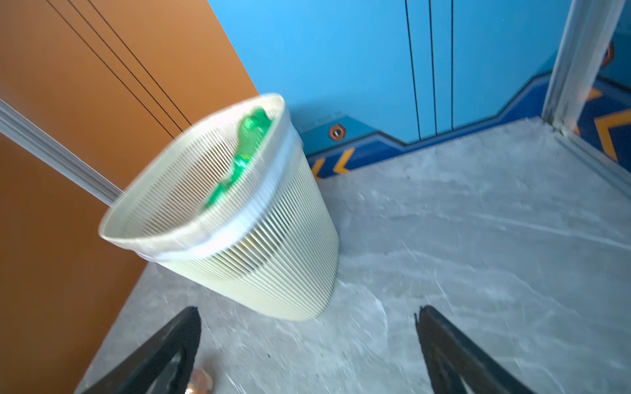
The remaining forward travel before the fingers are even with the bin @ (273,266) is 14.6 cm.
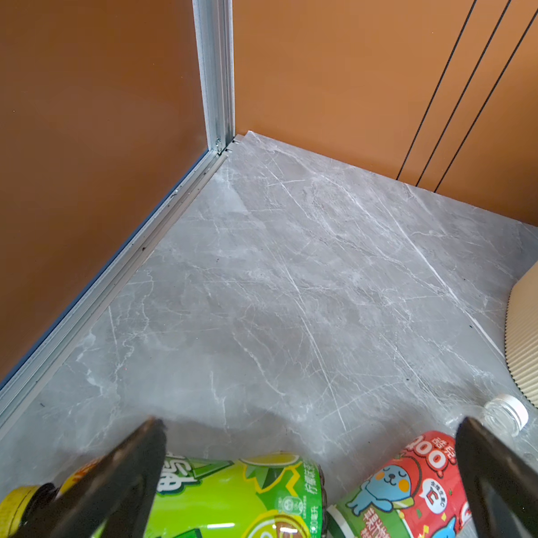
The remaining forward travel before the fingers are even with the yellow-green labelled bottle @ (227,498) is 5.0 cm.
